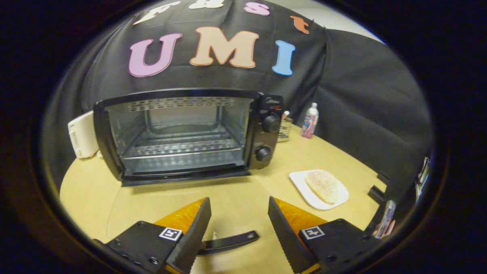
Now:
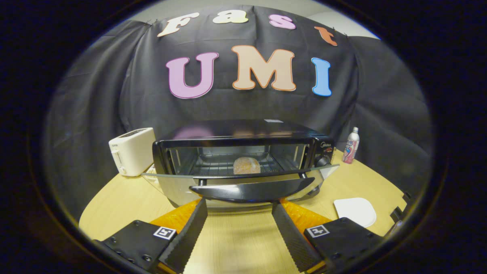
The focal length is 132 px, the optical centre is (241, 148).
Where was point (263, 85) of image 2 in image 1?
[221, 62]
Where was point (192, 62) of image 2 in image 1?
[155, 42]
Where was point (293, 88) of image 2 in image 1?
[252, 65]
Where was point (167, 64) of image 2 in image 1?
[131, 47]
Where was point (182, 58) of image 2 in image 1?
[147, 40]
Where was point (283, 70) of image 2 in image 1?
[244, 49]
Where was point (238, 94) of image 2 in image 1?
[195, 70]
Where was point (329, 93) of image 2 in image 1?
[289, 72]
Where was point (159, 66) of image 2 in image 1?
[124, 50]
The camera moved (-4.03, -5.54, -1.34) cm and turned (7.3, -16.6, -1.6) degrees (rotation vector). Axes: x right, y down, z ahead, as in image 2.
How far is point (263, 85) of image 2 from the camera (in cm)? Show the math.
Match in image 1: (221, 62)
Lens distortion: too large to triangulate
Estimated depth ≈ 60.9 cm
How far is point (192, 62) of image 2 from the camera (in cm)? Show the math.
Match in image 1: (155, 42)
Lens distortion: too large to triangulate
Estimated depth ≈ 51.8 cm
